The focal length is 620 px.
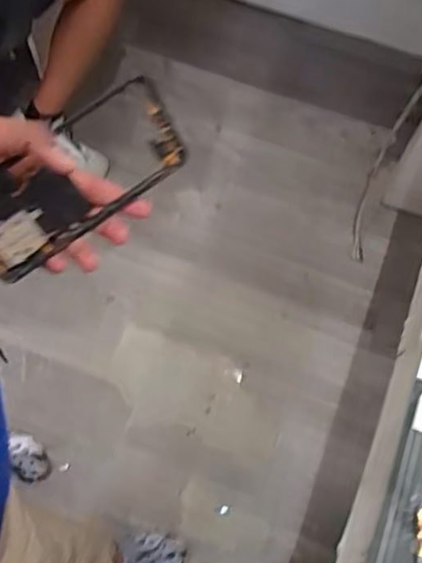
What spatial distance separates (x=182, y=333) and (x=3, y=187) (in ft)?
3.522

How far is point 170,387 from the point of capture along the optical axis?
144.0 cm

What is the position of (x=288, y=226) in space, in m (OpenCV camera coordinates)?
(0.197, -0.141, 1.602)

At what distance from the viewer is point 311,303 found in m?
1.531

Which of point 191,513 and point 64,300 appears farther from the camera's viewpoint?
point 64,300

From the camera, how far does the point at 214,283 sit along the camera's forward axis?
154.9 centimetres

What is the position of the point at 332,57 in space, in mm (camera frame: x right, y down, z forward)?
(342, -629, 1782)

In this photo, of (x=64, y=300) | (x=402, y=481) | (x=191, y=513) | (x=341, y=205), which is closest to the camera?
(x=402, y=481)

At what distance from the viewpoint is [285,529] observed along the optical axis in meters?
1.304

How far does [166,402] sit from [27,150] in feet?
3.562

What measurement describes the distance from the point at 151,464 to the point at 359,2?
4.318ft

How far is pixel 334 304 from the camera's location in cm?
153.2

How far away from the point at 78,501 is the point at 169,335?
422mm

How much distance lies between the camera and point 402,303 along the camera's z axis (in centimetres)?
150.1

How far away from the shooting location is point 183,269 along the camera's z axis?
1.554 meters

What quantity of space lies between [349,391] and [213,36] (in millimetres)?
1042

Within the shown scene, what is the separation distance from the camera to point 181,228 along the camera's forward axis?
1591 mm

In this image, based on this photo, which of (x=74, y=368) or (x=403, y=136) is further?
(x=403, y=136)

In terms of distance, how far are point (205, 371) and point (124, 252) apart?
13.99 inches

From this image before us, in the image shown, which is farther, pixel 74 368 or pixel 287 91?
pixel 287 91

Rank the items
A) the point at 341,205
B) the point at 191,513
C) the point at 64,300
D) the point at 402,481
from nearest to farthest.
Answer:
the point at 402,481 → the point at 191,513 → the point at 64,300 → the point at 341,205

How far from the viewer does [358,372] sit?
57.40 inches

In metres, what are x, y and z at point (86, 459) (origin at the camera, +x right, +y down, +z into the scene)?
(-0.275, 0.393, 1.365)
